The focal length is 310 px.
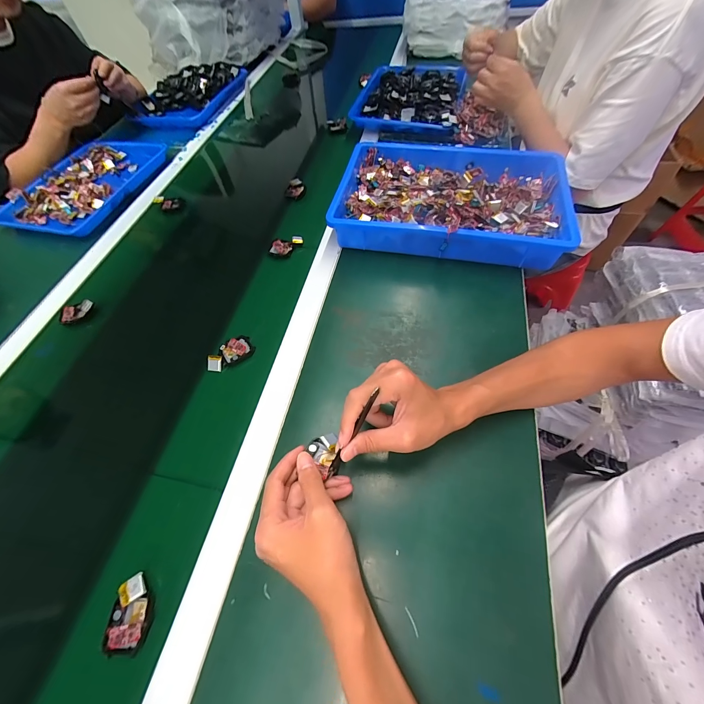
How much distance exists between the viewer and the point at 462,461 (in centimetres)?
35.5

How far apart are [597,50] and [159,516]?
100.7 cm

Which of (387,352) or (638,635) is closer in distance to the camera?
(638,635)

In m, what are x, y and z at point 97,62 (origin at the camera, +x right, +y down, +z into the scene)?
(-0.592, -0.672, 0.717)

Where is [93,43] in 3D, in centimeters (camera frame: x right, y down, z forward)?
(-138.2, -165.3, 165.4)

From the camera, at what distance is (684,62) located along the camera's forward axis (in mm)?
480

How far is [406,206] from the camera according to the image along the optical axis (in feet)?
1.646

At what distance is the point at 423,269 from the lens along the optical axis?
20.42 inches

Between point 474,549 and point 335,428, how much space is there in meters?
0.190

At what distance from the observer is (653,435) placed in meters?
0.559

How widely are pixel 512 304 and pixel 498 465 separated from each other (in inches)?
9.48

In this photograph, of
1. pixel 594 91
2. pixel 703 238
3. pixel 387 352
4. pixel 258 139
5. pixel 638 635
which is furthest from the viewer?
pixel 703 238

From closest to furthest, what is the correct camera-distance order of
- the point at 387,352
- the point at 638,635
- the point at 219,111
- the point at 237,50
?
the point at 638,635
the point at 387,352
the point at 219,111
the point at 237,50

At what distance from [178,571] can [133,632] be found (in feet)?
0.171

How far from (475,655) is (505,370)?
0.868 feet

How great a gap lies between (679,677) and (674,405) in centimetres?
43.4

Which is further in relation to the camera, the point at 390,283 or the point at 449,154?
the point at 449,154

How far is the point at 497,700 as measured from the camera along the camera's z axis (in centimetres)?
25.2

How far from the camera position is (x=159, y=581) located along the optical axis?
0.311 m

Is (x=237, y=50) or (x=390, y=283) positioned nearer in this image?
(x=390, y=283)

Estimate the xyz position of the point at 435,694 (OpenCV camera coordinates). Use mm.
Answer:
(69, 281, 255)

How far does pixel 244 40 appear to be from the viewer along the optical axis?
37.66 inches

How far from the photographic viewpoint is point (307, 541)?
0.255 m
